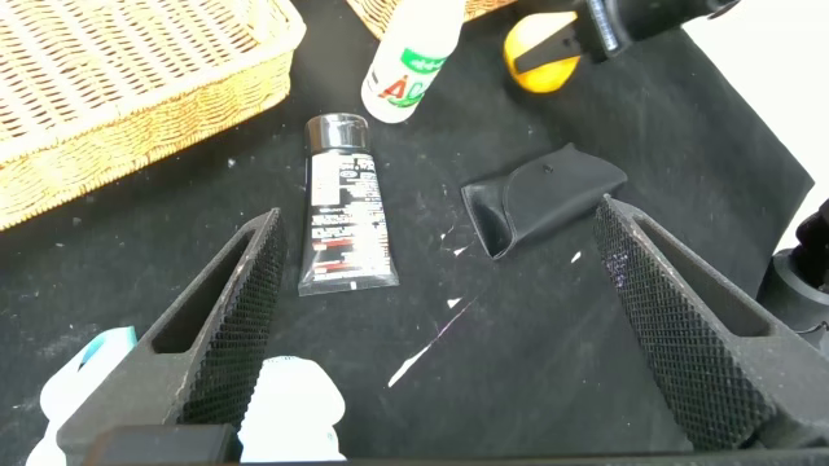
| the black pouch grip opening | 64 millimetres |
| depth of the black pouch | 372 millimetres |
